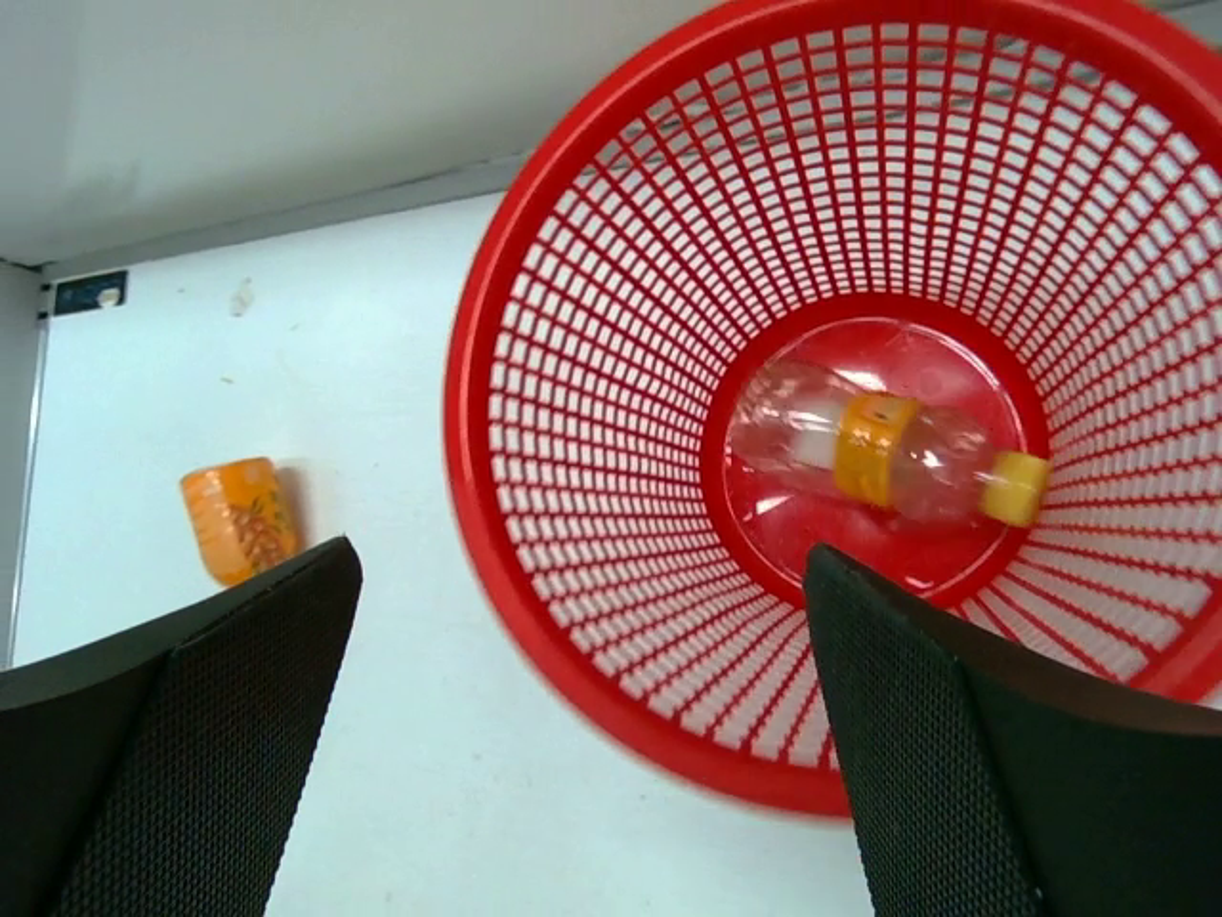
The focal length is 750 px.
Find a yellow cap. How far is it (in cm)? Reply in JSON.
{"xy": [1016, 486], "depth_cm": 34.2}
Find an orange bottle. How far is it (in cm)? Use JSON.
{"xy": [243, 526], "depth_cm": 52.0}
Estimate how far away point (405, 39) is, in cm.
41.9
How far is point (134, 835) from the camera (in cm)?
8.0
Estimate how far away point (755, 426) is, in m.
0.42
